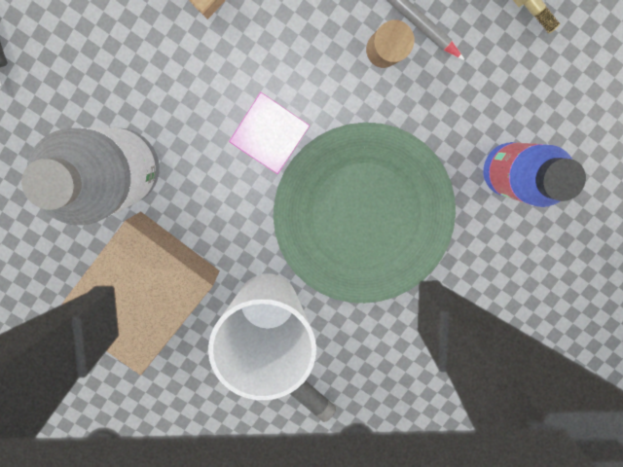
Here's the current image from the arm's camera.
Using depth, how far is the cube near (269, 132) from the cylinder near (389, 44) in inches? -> 4.4 inches
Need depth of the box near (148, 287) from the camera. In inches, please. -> 16.9 inches
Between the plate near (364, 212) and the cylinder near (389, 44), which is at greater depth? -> The plate
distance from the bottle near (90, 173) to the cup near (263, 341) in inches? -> 8.1 inches
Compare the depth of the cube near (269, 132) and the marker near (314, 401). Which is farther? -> The marker
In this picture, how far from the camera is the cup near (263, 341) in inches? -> 18.3 inches
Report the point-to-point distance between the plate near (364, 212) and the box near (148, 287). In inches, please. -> 7.5 inches
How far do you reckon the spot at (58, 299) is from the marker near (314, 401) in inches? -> 9.7 inches
